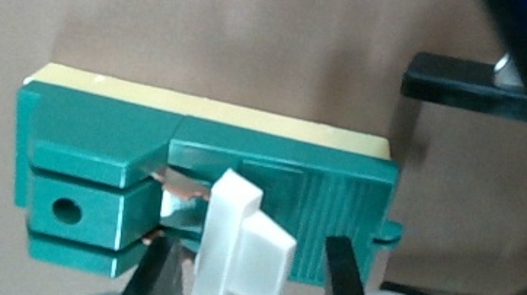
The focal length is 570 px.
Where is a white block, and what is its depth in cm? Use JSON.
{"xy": [242, 249], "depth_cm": 15.0}
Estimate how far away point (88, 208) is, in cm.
15.5
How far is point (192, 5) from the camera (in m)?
0.181
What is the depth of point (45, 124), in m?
0.160
